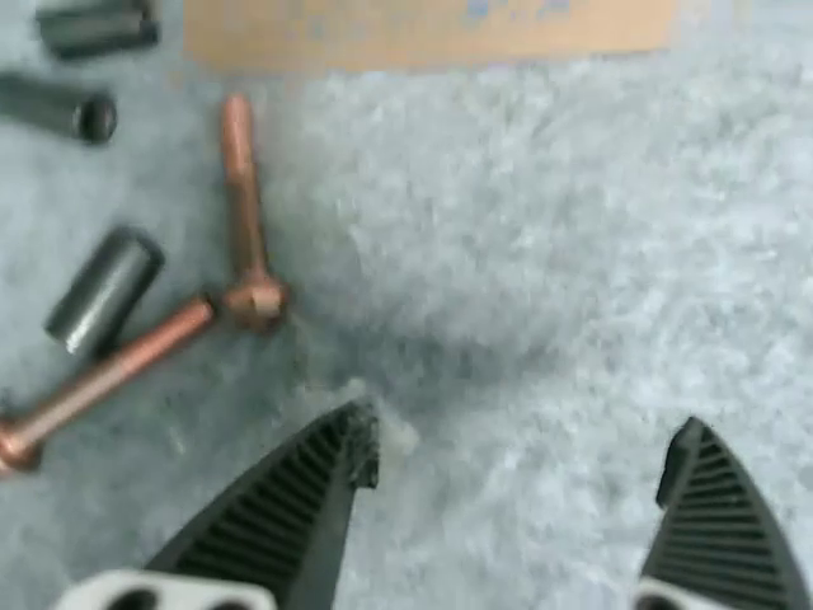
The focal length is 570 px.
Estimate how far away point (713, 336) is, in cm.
16.5
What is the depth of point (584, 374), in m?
0.165
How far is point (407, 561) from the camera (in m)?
0.156
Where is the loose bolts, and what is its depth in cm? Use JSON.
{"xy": [241, 191], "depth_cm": 17.7}
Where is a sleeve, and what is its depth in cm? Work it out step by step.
Pixel: (106, 290)
Edge pixels: (77, 274), (131, 310)
Apparent span = √((131 - 77)² + (310 - 274)²) = 65 px
True span ≈ 1.8 cm
Depth = focal length × true span / apparent span = 570 × 1.8 / 65 = 15.8 cm
